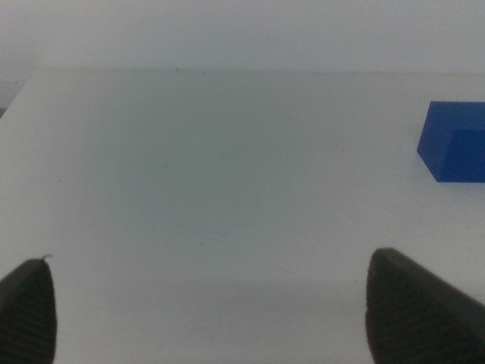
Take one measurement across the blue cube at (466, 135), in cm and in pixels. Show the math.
Actual size ≈ 6.6 cm
Edge pixels: (466, 102), (466, 182)
Size in pixels = 182 - 102 = 80 px
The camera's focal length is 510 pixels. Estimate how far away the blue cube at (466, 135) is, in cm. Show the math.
Distance = focal length · actual size / size in pixels = 510 · 6.6 / 80 = 42.1 cm
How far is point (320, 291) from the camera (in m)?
0.325
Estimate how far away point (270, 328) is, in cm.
30.0
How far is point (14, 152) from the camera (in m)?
0.461
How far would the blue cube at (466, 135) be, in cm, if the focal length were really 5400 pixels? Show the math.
Distance = focal length · actual size / size in pixels = 5400 · 6.6 / 80 = 445.5 cm
